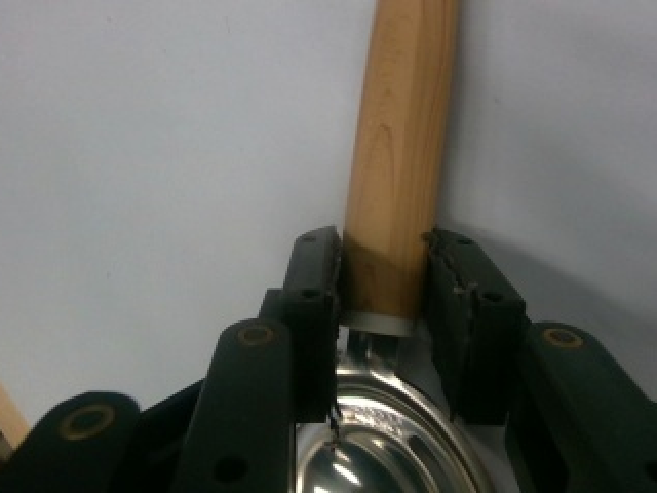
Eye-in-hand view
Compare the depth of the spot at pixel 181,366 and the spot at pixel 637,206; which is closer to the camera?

the spot at pixel 637,206

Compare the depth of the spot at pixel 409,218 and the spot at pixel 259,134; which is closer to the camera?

the spot at pixel 409,218

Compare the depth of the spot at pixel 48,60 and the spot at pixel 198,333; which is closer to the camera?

the spot at pixel 198,333

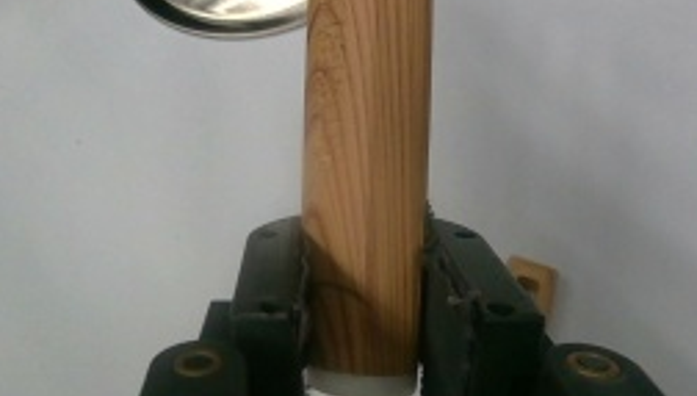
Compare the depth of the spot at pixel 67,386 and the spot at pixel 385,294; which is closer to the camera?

the spot at pixel 385,294

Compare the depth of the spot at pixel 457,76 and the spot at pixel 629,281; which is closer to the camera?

the spot at pixel 629,281

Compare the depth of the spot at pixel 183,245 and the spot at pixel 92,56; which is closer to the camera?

the spot at pixel 183,245

